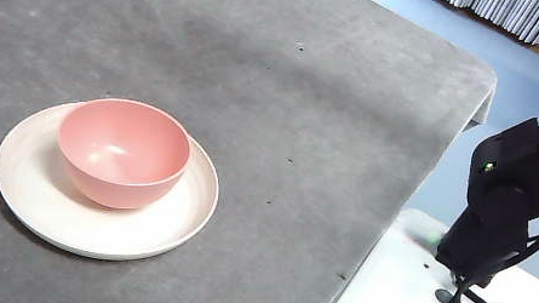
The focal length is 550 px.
[INFO] the bowl width: 11 cm
[INFO] camera range to the bowl: 55 cm
